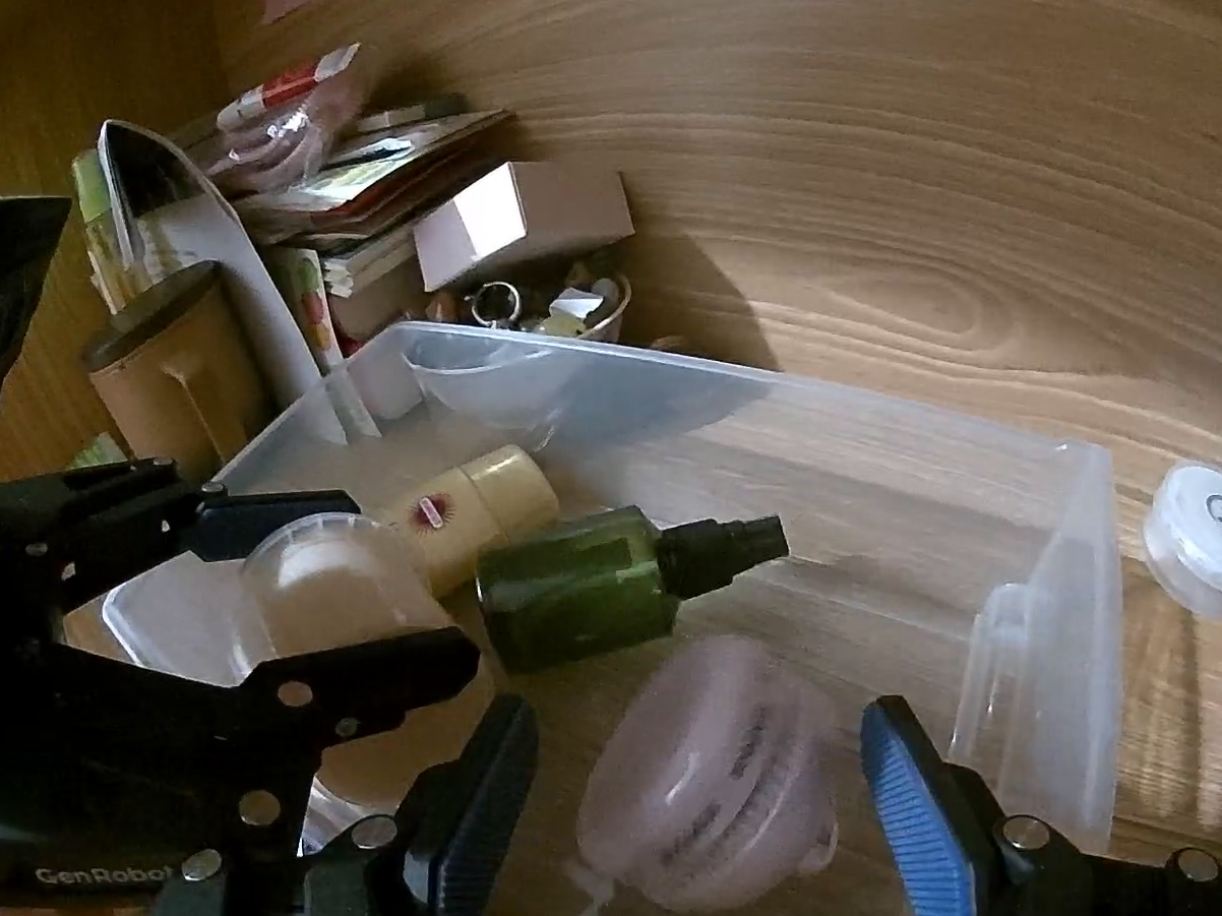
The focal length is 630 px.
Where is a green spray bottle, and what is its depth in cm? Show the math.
Location: (595, 581)
Opposite edges: (482, 615), (782, 533)
Size in the image = √((782 − 482)² + (615 − 533)²) = 311 px
True size ≈ 9.3 cm
Distance = focal length × true size / size in the image = 630 × 9.3 / 311 = 18.8 cm
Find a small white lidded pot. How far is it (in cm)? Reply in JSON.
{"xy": [1205, 540], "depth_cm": 18.6}
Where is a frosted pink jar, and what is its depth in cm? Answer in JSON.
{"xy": [707, 784], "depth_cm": 10.9}
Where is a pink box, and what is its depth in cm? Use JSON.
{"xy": [524, 225], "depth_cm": 20.9}
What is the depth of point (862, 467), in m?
0.183
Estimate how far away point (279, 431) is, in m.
0.184
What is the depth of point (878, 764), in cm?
10.2
